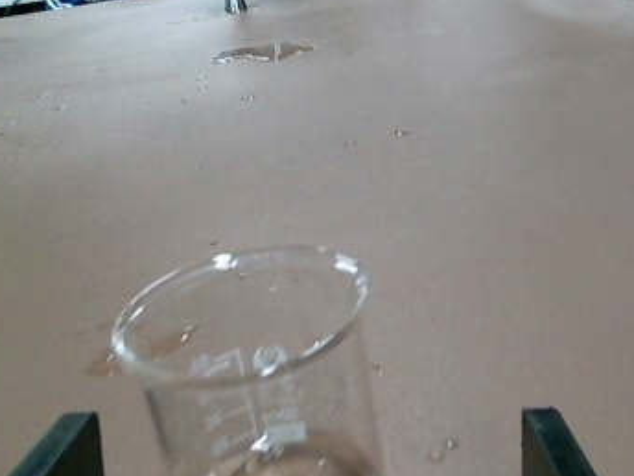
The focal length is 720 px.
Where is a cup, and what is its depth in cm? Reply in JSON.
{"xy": [240, 344], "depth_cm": 22.3}
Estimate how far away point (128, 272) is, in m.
0.299
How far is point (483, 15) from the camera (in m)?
0.790
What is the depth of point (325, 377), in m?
0.211
